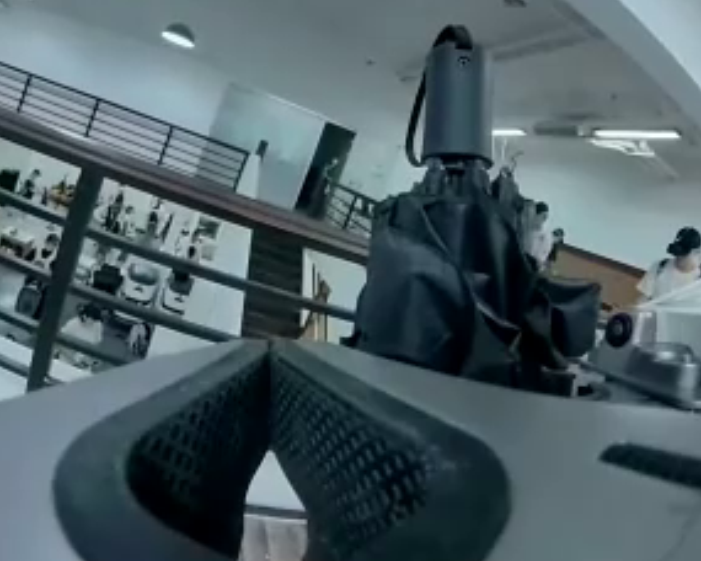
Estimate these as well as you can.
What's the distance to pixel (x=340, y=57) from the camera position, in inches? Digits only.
226.3
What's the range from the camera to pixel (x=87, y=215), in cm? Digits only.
87.1
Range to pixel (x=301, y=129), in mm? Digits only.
6494
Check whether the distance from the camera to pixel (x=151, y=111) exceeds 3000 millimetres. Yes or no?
yes
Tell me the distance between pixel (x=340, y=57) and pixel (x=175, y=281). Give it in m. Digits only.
5.209
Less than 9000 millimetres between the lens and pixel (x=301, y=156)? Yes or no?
yes
